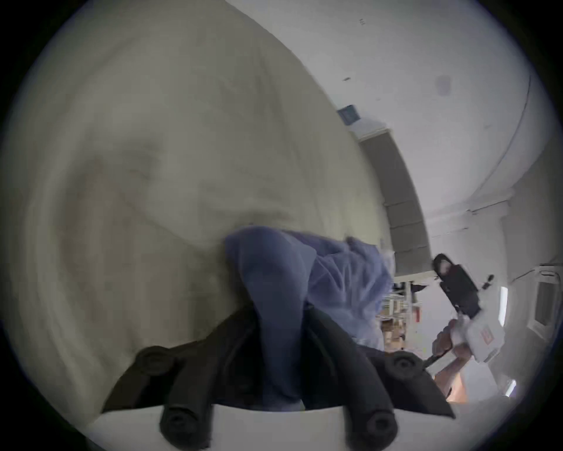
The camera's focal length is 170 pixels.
1. What's the length of the vector from the spot at pixel x=411, y=257 to the spot at pixel x=234, y=111? [cm] Reply in plain English.
Just about 117.5 cm.
2. is the spot at pixel x=365, y=234 closer than 100 cm to the camera
Yes
3. Where along the depth axis is the spot at pixel x=369, y=217, counting from the camera? [cm] Reply in plain English.
I'd say 58.8 cm.
4. What's the distance from my viewpoint to the spot at pixel x=206, y=177? [cm] Reply in plain English.
Somewhere near 10.8 cm.
5. Please verify whether the lens is less than 68 cm from the spot at pixel x=396, y=204.
No
6. distance camera the spot at pixel x=234, y=111
[cm] Reply in plain English.
Depth: 14.1 cm.
7. In terms of distance to the camera, which is greater: the spot at pixel x=411, y=257 or the spot at pixel x=171, y=121? Reply in plain English.
That's the spot at pixel x=411, y=257.
